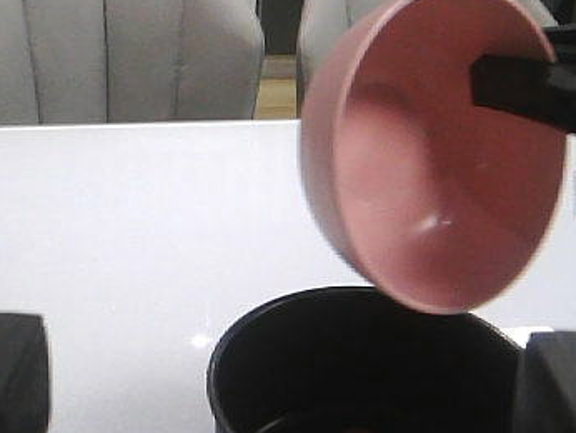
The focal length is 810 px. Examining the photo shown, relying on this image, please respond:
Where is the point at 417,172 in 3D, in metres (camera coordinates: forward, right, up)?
(0.363, 0.058, 0.020)

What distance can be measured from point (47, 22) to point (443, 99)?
1.057m

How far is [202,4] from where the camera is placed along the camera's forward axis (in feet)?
4.270

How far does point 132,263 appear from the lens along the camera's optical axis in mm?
653

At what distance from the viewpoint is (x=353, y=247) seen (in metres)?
0.290

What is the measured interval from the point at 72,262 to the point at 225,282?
12.4cm

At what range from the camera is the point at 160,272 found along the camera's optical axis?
2.117 feet

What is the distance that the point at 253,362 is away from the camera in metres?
0.461

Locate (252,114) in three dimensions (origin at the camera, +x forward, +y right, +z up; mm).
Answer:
(1332, -59, 168)

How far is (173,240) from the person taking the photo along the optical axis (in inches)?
27.24

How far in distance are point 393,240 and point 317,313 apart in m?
0.138

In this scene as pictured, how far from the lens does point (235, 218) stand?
2.401 feet

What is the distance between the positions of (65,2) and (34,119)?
192 mm

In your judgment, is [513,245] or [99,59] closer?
[513,245]

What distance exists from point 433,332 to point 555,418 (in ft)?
1.214

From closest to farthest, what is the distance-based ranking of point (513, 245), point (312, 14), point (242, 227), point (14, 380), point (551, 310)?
1. point (14, 380)
2. point (513, 245)
3. point (551, 310)
4. point (242, 227)
5. point (312, 14)

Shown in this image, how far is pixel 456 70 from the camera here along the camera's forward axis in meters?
0.348

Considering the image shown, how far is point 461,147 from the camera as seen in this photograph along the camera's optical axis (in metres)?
0.362

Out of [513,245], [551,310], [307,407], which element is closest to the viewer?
[513,245]

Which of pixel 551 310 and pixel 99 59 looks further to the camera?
pixel 99 59

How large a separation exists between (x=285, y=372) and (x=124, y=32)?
0.975 m

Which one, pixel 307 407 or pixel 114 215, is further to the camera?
pixel 114 215

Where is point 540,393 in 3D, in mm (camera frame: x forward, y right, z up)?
(101, 31, -22)
